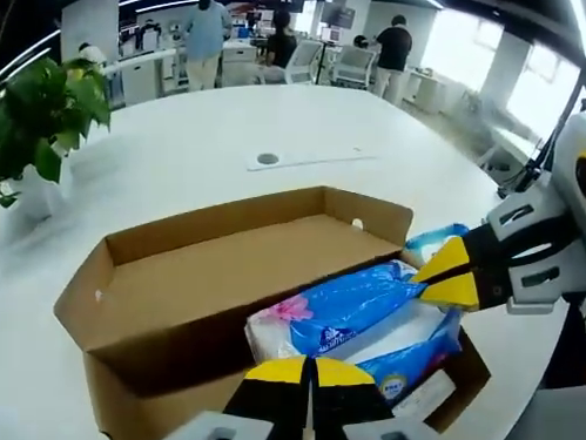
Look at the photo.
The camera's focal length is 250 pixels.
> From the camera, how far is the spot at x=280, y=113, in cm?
The spot at x=280, y=113 lies at roughly 65.4 cm from the camera.
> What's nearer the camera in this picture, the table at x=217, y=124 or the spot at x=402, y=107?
Looking at the table at x=217, y=124 and the spot at x=402, y=107, what sits nearer the lens is the table at x=217, y=124.
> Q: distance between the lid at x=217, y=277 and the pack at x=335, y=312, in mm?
distance from the lid at x=217, y=277 to the pack at x=335, y=312 is roughly 111 mm
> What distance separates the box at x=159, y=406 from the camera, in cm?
The box at x=159, y=406 appears at a camera distance of 15.9 cm.
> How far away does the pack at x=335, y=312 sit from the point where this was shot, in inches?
The camera sees the pack at x=335, y=312 at a depth of 5.5 in.
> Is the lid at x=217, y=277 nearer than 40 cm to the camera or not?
Yep
